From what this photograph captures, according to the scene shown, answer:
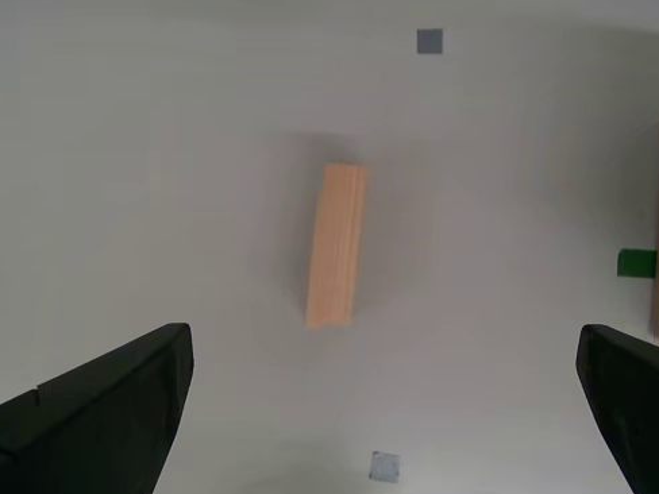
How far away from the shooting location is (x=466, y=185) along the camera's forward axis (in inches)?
18.29

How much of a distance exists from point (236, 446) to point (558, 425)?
0.277 meters

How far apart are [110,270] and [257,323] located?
0.447ft

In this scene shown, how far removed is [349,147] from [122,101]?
8.04 inches

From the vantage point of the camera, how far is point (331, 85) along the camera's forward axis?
18.58 inches

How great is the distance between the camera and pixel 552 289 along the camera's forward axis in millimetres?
456

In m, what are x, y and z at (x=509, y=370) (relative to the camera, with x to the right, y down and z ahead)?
(0.156, 0.107, 0.453)

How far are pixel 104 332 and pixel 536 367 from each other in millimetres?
375

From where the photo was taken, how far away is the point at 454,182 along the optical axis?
0.465 meters

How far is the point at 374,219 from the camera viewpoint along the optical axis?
1.526ft

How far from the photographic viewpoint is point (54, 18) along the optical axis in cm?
47.7

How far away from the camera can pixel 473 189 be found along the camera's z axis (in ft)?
1.523

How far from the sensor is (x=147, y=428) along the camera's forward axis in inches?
3.41

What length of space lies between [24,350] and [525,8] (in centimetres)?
53.4

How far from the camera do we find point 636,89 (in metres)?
0.465

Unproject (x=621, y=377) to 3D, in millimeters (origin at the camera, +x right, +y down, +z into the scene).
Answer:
(51, 23, 90)

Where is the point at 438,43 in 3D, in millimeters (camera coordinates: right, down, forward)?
(96, -180, 472)

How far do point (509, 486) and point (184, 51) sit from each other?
18.66 inches
